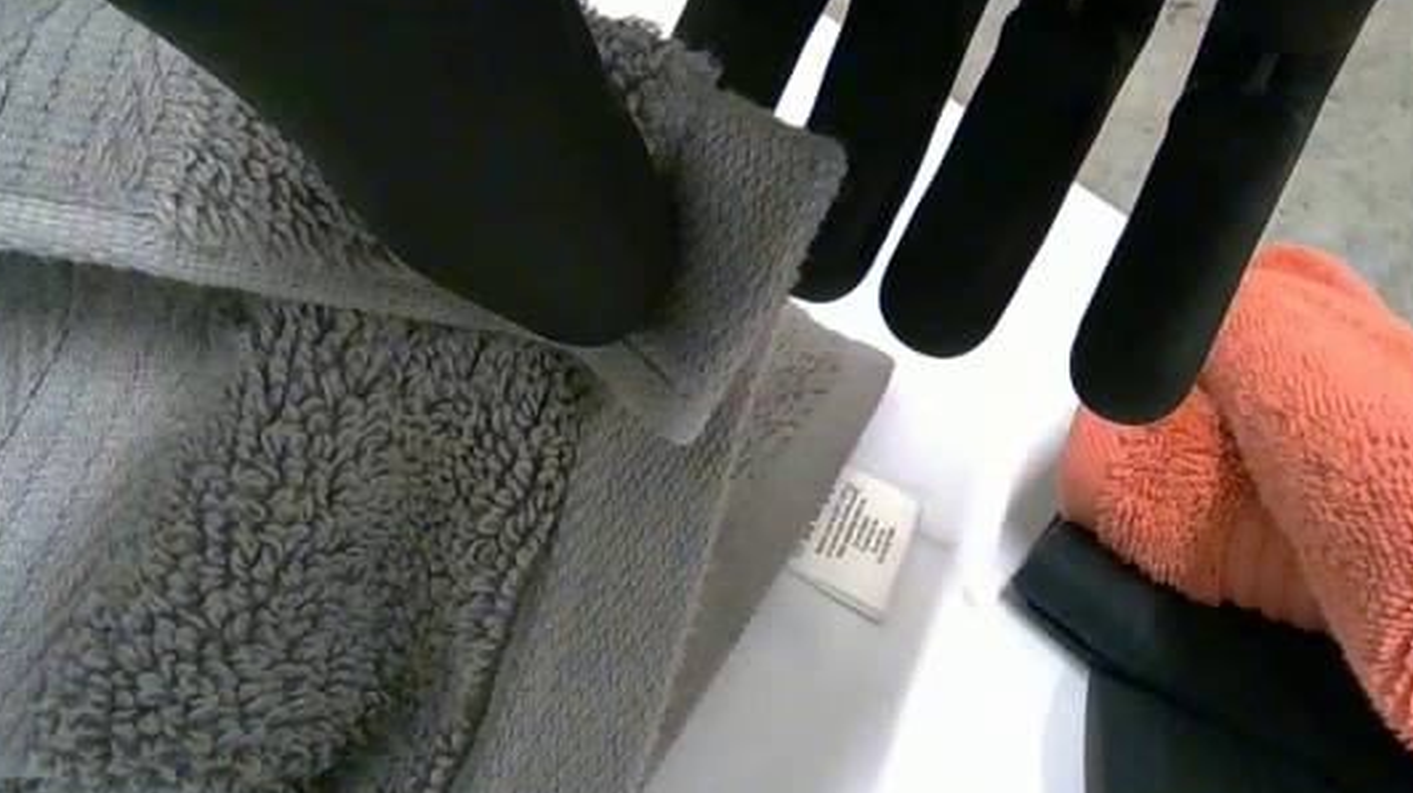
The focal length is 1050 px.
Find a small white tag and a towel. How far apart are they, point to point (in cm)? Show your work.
Small white tag: pixel (852, 552), depth ≈ 25.3 cm
Towel: pixel (1342, 485), depth ≈ 18.4 cm
Gap across the image ≈ 8.6 cm
Depth gap = 25.3 - 18.4 = 6.9 cm
Total distance = sqrt(gap across the image^2 + depth gap^2) = sqrt(8.6^2 + 6.9^2) = 11.0 cm
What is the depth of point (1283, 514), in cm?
20.4
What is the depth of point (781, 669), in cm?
21.6
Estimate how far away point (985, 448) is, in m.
0.319
